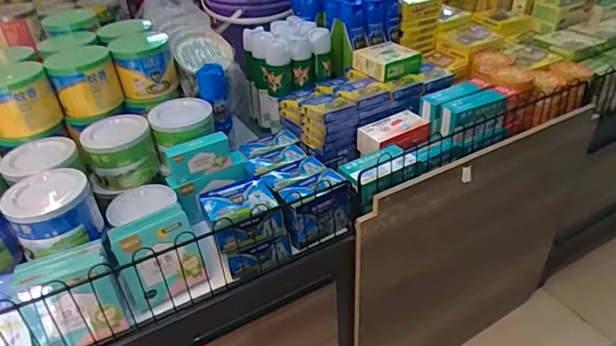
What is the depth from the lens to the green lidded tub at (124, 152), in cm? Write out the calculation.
Edge pixels: (110, 116), (130, 188)
Real size across the view ≈ 16.0 cm
Apparent size = sqrt((130 - 110)^2 + (188 - 116)^2) = 75 px
Focal length ≈ 450 px
Distance from the camera = focal length * real size / apparent size = 450 * 16.0 / 75 = 96.0 cm
